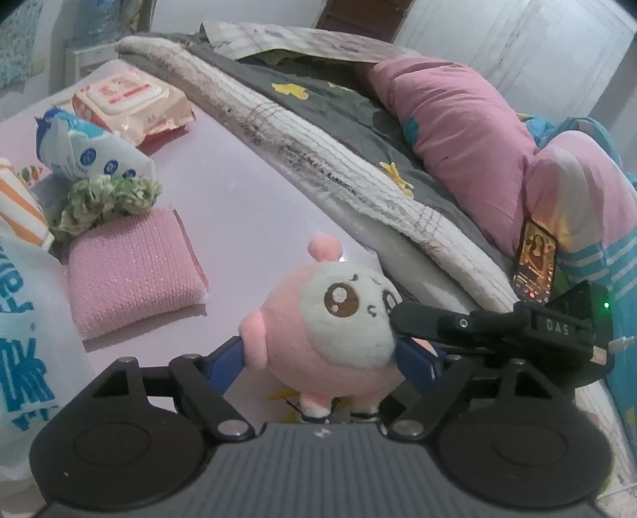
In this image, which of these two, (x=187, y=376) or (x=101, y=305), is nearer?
(x=187, y=376)

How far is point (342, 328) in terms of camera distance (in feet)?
0.459

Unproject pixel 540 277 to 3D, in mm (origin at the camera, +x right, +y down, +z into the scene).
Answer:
(298, 8, 324)

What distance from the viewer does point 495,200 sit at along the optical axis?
33.8 cm

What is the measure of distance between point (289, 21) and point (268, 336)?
105.88 inches

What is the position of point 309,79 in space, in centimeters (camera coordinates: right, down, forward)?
(-2.4, -38.4, 50.6)

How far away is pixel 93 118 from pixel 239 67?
0.270m

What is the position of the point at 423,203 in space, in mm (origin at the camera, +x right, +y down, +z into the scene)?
(127, -85, 348)

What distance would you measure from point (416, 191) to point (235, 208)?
0.746 ft

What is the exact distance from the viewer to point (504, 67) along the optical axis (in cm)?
145.6

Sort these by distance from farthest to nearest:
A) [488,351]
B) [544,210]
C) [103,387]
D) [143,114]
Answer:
1. [544,210]
2. [143,114]
3. [488,351]
4. [103,387]

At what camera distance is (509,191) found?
331mm

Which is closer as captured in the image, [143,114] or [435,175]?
[143,114]

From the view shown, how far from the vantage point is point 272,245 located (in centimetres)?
27.3

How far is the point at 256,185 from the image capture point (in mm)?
311

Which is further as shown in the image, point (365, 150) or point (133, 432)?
point (365, 150)

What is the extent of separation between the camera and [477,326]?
0.482 ft

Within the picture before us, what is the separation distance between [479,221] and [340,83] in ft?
1.448

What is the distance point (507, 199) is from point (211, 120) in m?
0.415

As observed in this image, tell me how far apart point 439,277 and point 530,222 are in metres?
0.198

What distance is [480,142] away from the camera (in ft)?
1.119

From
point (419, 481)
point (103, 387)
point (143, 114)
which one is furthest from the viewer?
point (143, 114)

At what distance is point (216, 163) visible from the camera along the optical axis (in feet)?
1.022
